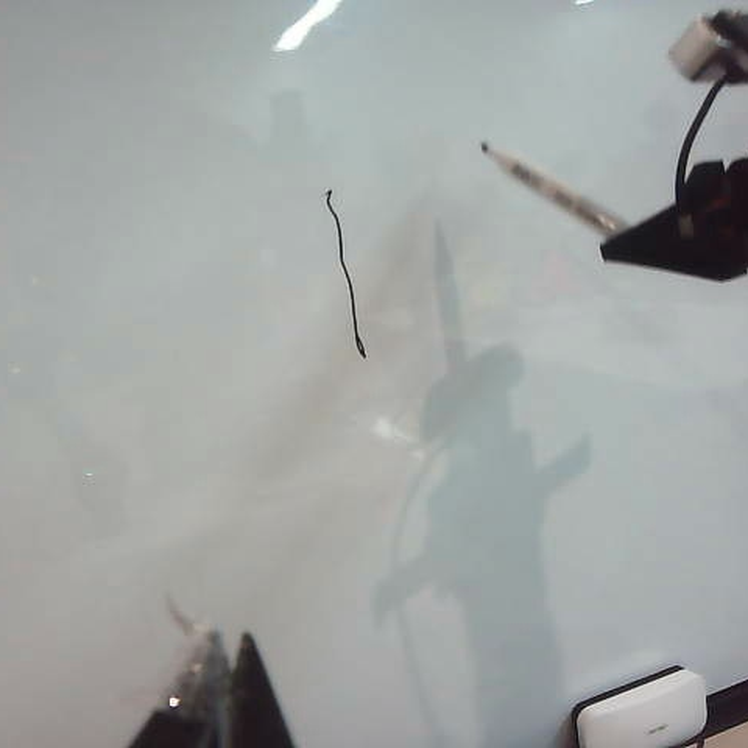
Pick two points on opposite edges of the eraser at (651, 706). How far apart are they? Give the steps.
Real span ~ 12.5 cm
Edges: (575, 706), (706, 706)
Span in the image = 706 - 575 = 131 px
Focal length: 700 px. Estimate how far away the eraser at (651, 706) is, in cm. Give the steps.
Distance from the camera = focal length * real span / span in the image = 700 * 12.5 / 131 = 66.8 cm
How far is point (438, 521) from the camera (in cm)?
58.6
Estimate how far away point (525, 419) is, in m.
0.592
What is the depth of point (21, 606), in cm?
51.0
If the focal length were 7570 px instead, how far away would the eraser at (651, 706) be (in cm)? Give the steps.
Distance from the camera = focal length * real span / span in the image = 7570 * 12.5 / 131 = 722.3 cm
